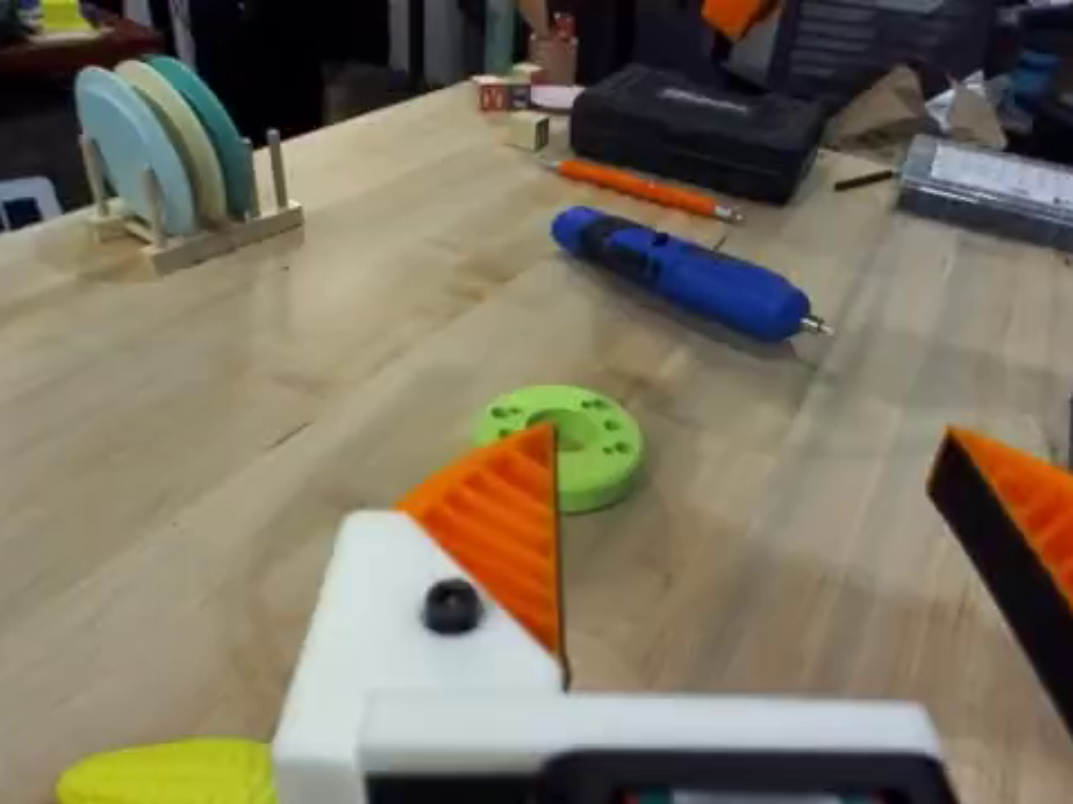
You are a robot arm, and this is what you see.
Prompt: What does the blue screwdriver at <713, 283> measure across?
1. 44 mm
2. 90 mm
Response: 1. 44 mm

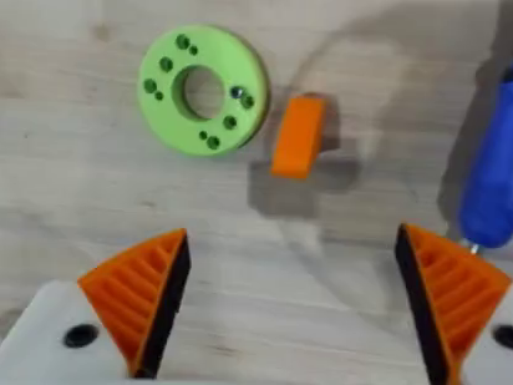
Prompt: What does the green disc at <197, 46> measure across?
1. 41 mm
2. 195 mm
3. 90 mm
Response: 3. 90 mm

